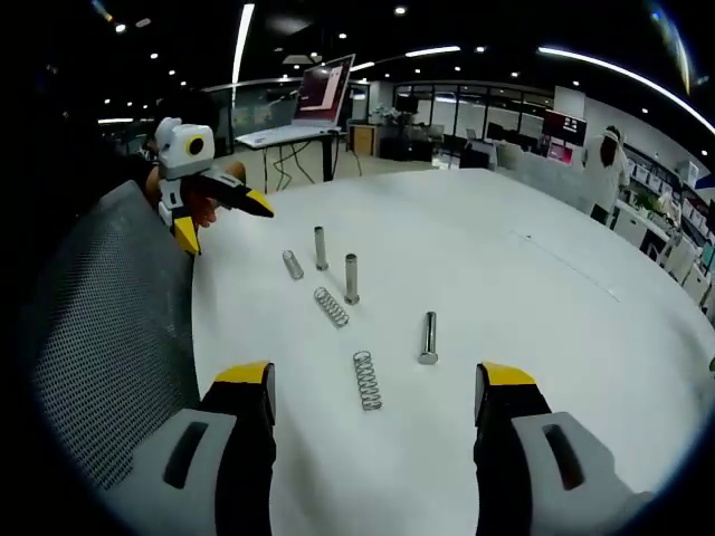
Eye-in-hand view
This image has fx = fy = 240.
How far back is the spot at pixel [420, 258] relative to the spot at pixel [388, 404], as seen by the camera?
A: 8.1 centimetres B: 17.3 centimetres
B
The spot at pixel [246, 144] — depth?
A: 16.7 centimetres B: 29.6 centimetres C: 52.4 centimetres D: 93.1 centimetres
C
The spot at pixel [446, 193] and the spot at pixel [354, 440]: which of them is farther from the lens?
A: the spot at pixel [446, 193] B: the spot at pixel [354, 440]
A
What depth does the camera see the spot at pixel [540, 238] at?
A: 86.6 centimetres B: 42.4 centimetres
B
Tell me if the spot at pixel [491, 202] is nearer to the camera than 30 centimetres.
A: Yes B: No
B
